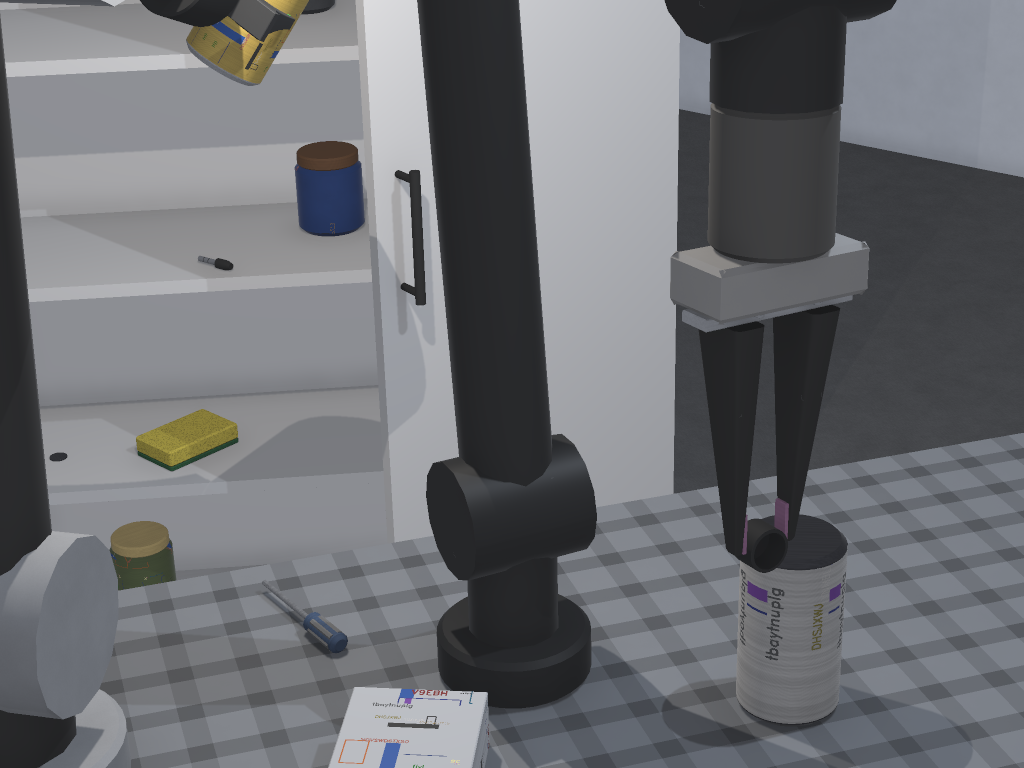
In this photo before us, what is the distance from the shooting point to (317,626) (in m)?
1.283

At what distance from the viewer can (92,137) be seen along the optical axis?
2.298 meters

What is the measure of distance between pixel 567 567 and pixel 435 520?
190 mm

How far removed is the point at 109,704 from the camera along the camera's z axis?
116.8 cm

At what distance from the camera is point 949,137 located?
4102mm

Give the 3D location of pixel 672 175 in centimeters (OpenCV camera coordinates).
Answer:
(18.1, -23.5, 211.1)

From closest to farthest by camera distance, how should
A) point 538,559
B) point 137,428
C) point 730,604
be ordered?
point 538,559 < point 730,604 < point 137,428

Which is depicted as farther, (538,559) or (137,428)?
(137,428)

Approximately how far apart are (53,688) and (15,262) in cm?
24.4

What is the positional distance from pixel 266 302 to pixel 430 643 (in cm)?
118.8

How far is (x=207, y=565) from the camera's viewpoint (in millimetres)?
2563

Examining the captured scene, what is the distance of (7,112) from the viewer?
998 mm

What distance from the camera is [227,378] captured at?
8.038 feet

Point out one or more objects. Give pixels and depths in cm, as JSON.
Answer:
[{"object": "cap", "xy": [764, 546], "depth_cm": 92.6}, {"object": "screwdriver", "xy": [315, 624], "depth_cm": 128.6}]

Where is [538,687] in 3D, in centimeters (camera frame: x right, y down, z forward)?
(1.7, 19.5, 120.5)

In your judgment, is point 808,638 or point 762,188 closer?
point 762,188

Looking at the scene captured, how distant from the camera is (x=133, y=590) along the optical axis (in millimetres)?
1360

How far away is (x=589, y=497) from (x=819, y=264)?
0.364 metres
